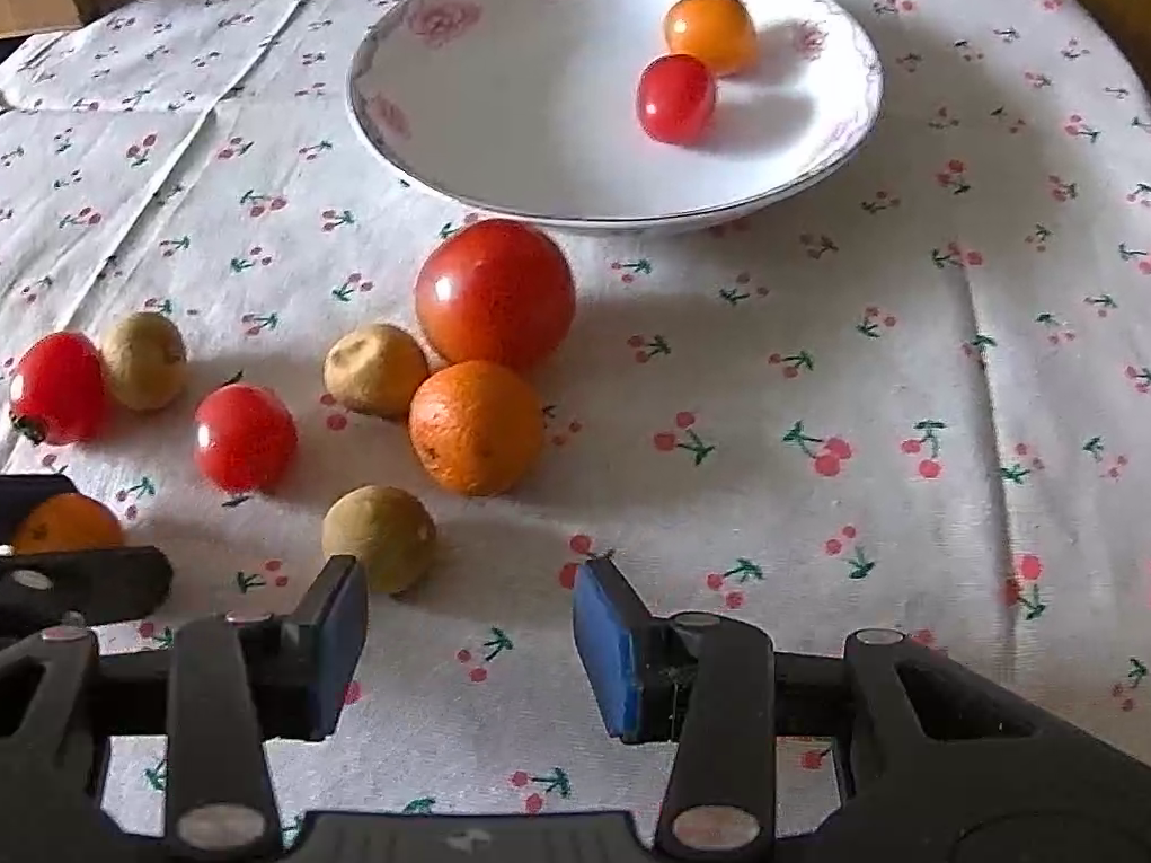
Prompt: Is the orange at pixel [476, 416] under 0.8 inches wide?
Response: no

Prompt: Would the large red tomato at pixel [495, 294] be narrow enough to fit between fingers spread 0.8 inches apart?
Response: no

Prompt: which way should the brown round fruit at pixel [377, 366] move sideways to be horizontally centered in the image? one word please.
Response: right

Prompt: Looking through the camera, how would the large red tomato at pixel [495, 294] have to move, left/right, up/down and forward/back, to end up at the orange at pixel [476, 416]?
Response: 0.2 inches to the left, 1.2 inches down, 0.5 inches back

